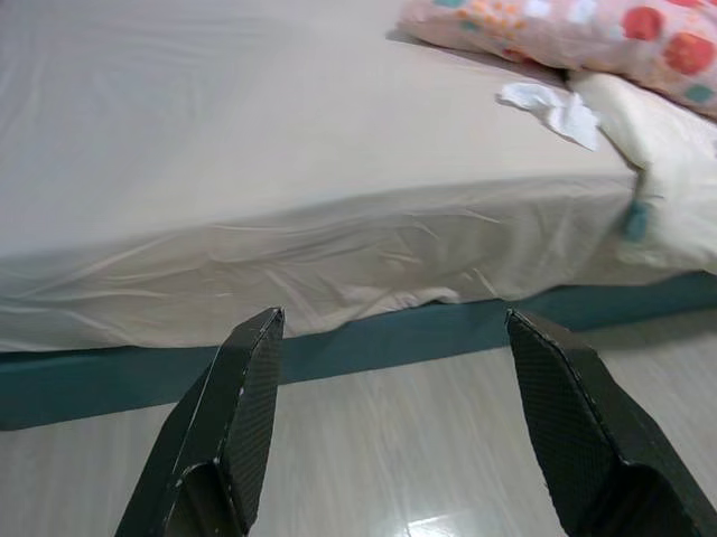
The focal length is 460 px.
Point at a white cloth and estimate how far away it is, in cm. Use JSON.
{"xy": [557, 110], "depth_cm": 73.8}
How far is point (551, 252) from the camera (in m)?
0.73
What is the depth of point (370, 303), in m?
0.75
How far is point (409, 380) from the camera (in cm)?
92.3
